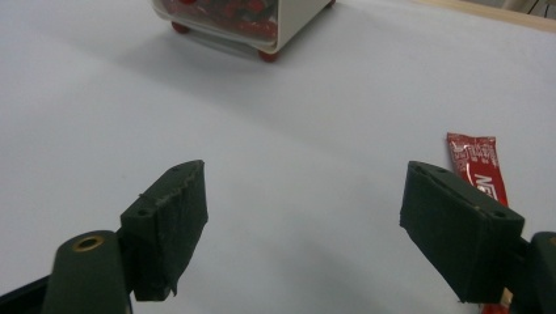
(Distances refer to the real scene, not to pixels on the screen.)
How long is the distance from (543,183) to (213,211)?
0.190 metres

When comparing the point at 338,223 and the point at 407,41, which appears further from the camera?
the point at 407,41

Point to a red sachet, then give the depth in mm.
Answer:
(476,168), 156 mm

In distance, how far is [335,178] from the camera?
0.164m

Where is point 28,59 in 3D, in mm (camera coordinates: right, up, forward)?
(-205, 80, 233)

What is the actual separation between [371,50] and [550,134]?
0.142 m

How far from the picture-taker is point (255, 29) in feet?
0.681

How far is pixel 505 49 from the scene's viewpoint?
0.260 m

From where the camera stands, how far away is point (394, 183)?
0.162m

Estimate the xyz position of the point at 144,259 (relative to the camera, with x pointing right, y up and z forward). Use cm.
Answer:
(-3.1, -2.4, 6.6)

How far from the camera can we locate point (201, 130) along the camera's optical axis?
0.607 ft

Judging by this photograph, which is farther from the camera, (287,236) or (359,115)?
(359,115)

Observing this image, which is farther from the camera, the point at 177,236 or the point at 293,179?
the point at 293,179

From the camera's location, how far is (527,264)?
2.44 inches

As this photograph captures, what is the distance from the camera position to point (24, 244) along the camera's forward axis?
0.136 metres

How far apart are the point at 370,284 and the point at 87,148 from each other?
0.581 feet

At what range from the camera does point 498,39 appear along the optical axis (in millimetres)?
270

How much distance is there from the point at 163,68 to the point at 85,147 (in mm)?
88
